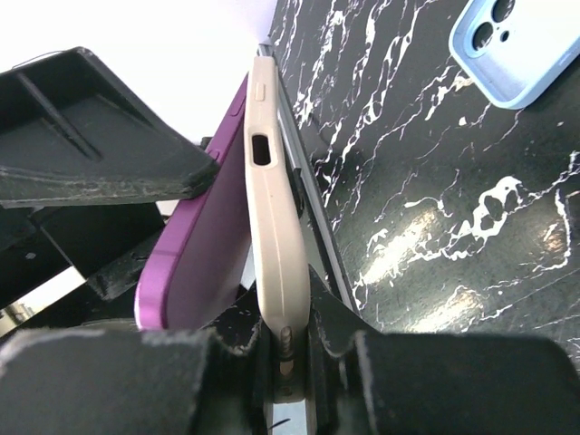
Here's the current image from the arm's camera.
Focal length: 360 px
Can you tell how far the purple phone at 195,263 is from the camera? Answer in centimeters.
~9.9 cm

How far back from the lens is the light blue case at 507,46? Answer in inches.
~7.8 in

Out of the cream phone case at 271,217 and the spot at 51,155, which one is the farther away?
The spot at 51,155

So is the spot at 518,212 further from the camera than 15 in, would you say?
No

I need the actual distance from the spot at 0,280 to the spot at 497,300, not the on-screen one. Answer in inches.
~10.4 in

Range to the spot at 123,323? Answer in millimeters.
~160 mm

